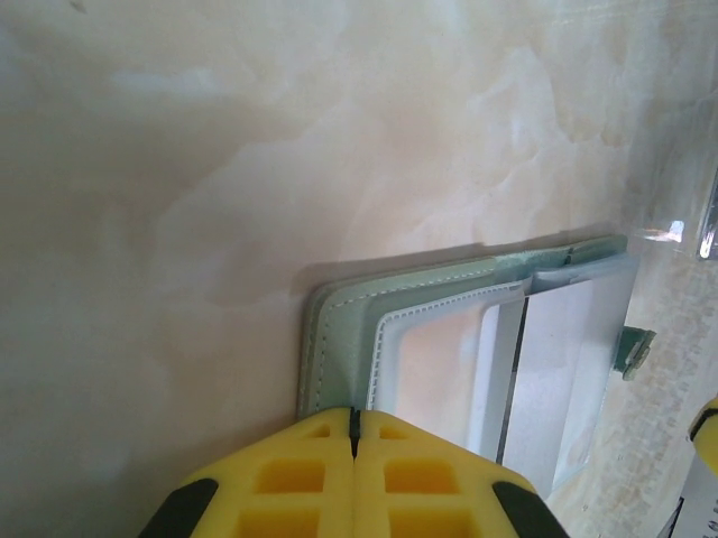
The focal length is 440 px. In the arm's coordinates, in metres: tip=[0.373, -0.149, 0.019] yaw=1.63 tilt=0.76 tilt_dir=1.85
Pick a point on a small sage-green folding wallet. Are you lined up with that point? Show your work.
Small sage-green folding wallet: at (344, 311)
Going straight down, the gripper lands at: (339, 422)
Offset right in the image ~ -0.002 m
Offset up in the image ~ 0.028 m
Image right, in the arm's axes = (cos(yaw), sin(yaw)) = (cos(1.63), sin(1.63)) = (-0.059, 0.998)
Image up, in the arm's axes = (-sin(yaw), cos(yaw)) = (-0.998, -0.059)
Move = offset right * image right + offset up * image up = -0.002 * (-0.059, 0.998) + 0.028 * (-0.998, -0.059) = (-0.028, -0.004) m
Goal = tip + move = (0.373, -0.149) + (-0.028, -0.004) = (0.345, -0.153) m
Distance to move = sqrt((-0.028)**2 + (-0.004)**2) = 0.028 m
Lined up (within 0.02 m)? 0.028 >= 0.02, so no
